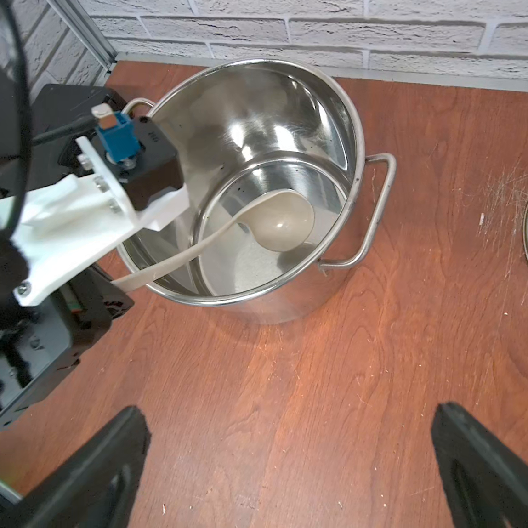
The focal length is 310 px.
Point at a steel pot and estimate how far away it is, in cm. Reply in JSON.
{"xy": [259, 122], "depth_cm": 41.9}
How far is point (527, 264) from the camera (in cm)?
37.0
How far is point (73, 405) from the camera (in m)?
0.423
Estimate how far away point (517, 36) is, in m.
0.431
